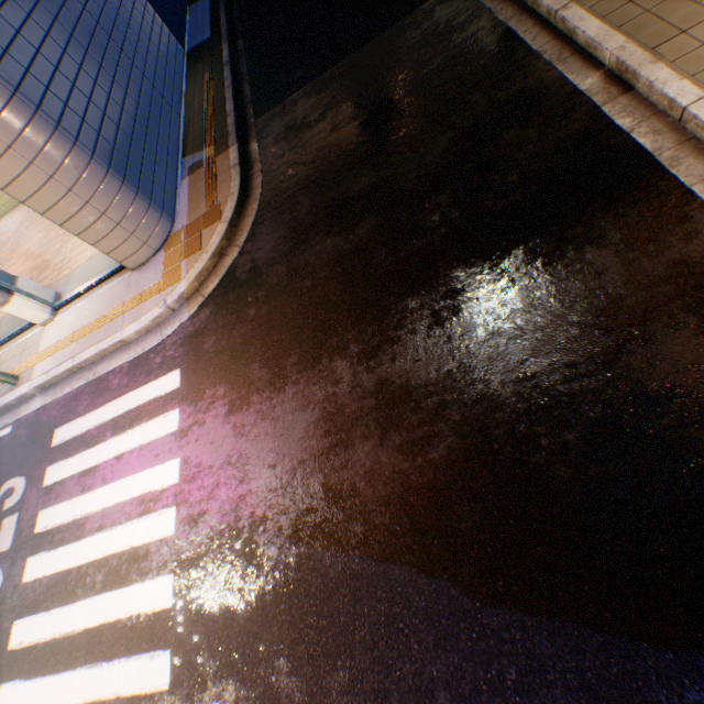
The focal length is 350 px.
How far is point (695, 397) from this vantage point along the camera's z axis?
293 cm

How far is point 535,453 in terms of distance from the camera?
3.27 m

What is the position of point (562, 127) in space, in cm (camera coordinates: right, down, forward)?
(271, -289, 452)

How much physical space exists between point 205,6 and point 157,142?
9332mm

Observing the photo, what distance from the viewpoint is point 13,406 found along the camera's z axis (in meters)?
7.75

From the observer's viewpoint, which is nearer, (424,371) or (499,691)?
(499,691)

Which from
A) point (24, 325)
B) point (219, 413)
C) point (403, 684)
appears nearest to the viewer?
point (403, 684)

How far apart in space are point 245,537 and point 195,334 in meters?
3.45

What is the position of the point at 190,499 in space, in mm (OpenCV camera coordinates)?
(-2173, 1995, 4746)

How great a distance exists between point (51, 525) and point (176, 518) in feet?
9.26

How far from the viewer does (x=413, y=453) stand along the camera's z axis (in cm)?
374

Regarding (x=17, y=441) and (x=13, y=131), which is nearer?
(x=13, y=131)

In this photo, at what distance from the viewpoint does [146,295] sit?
6820 millimetres

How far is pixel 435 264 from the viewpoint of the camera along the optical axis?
454 centimetres

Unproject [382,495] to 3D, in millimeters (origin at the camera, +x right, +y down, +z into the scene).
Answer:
(318, 1511, 3705)

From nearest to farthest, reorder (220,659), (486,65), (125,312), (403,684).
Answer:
(403,684) < (220,659) < (486,65) < (125,312)

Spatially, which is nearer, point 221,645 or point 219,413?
point 221,645

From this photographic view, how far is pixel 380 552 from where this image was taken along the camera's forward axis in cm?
350

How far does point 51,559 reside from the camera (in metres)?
5.45

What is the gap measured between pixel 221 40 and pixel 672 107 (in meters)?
12.2

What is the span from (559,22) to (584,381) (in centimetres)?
537

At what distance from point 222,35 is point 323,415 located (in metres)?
12.8

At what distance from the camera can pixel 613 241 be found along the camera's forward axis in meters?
3.71
